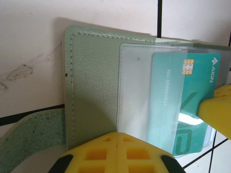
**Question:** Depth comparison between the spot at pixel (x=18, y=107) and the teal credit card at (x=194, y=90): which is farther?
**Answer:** My answer is the teal credit card at (x=194, y=90).

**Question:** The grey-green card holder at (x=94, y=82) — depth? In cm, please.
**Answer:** Roughly 7.7 cm from the viewpoint.

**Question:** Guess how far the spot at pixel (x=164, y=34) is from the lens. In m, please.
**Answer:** It's about 0.099 m away.

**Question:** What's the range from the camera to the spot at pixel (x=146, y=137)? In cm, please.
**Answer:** Estimated at 10.5 cm.

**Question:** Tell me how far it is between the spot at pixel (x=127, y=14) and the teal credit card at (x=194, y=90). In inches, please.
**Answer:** About 3.0 in.

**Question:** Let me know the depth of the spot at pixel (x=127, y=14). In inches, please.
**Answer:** About 3.2 in.

